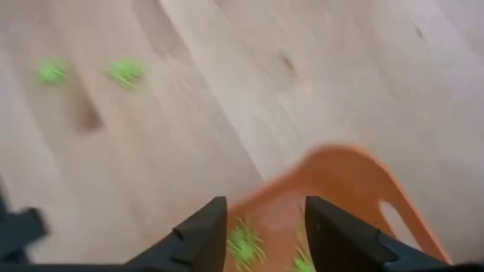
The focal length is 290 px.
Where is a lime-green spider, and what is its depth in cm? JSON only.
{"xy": [126, 71], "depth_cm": 26.4}
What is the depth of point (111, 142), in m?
0.25
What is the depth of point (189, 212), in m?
0.25
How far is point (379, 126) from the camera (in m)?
0.26
